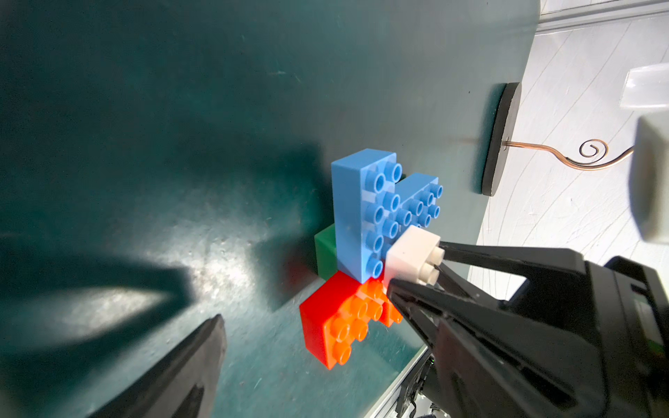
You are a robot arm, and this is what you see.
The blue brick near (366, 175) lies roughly 6.7cm from the fingertips.
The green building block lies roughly 5.4cm from the fingertips.
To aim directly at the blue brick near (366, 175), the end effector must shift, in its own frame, up.
